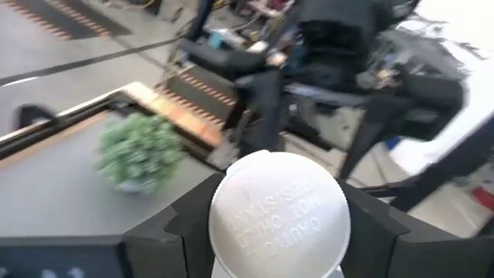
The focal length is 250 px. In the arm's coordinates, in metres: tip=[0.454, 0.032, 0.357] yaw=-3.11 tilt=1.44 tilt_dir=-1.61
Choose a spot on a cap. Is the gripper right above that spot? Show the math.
Cap: pixel (279, 216)
Spot straight below the gripper: below the image
Offset right in the image ≈ -0.006 m
Offset up in the image ≈ -0.031 m (measured parallel to the ground, though from here the point appears above the landing spot)
Image right, in the arm's axes = (cos(yaw), sin(yaw)) = (cos(-3.11), sin(-3.11)) = (-1.000, -0.032)
Image up, in the arm's axes = (-sin(yaw), cos(yaw)) = (0.032, -1.000)
Move = offset right · image right + offset up · image up = -0.006 · (-1.000, -0.032) + (-0.031) · (0.032, -1.000) = (0.005, 0.031) m
Goal = tip + move = (0.454, 0.032) + (0.005, 0.031) = (0.459, 0.063) m
Distance to move = √(0.005² + 0.031²) = 0.031 m
Lined up (within 0.02 m)? 0.031 ≥ 0.02, so no
